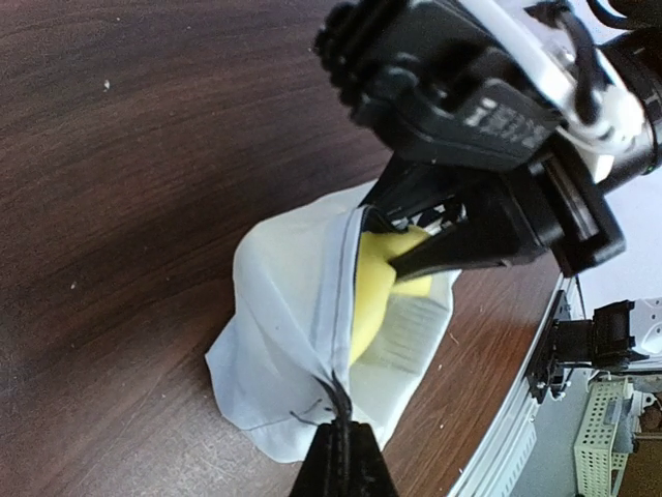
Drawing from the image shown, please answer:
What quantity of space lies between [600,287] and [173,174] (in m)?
0.739

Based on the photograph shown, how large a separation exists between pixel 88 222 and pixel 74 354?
0.065 metres

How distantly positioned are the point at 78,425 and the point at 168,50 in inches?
8.62

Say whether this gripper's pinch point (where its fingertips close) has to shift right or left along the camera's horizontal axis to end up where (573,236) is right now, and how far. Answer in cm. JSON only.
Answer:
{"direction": "right", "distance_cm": 7.9}

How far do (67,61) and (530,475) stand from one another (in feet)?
2.124

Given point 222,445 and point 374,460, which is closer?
point 374,460

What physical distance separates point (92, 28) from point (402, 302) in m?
0.241

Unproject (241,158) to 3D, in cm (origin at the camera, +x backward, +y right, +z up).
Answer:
(-19.9, -5.9, 6.0)

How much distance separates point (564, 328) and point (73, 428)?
0.544 metres

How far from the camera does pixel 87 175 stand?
0.468ft

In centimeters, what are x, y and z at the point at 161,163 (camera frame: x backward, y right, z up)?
(-16.9, -9.7, 5.2)

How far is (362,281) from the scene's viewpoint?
13.6 cm

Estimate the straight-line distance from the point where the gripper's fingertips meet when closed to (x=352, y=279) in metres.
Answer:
0.052

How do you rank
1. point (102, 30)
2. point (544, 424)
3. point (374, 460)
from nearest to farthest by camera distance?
point (374, 460) → point (102, 30) → point (544, 424)

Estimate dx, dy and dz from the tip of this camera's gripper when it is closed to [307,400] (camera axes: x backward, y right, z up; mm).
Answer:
(-14, -12, 7)

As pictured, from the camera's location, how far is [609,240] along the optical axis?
0.090 metres

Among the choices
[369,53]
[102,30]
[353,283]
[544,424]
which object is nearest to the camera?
[369,53]

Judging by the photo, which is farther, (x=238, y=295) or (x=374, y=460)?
(x=238, y=295)

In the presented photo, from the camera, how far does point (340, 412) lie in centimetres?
8.8

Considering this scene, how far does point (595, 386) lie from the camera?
594 millimetres

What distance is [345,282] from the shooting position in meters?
0.117

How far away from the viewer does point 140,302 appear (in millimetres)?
153

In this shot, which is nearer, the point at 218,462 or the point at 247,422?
the point at 247,422

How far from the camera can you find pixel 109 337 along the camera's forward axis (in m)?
0.141

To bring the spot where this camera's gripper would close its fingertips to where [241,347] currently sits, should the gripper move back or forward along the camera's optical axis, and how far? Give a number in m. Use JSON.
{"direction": "forward", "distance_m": 0.036}

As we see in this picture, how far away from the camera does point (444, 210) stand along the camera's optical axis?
0.529 ft

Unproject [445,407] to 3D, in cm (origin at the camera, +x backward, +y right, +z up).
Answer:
(-28.2, 9.4, -13.2)
